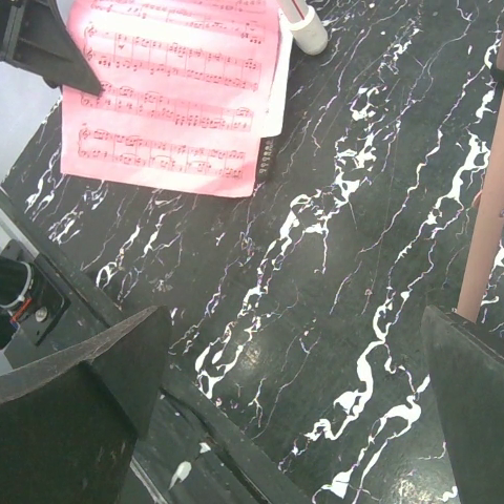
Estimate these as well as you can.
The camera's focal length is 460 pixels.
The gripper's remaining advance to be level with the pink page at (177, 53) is 39 cm.
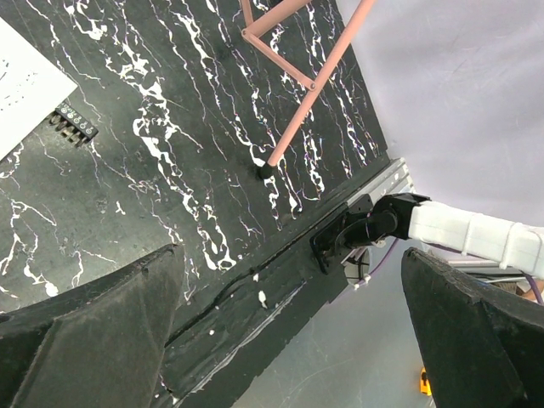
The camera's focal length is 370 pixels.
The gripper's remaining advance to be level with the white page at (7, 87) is 20 cm.
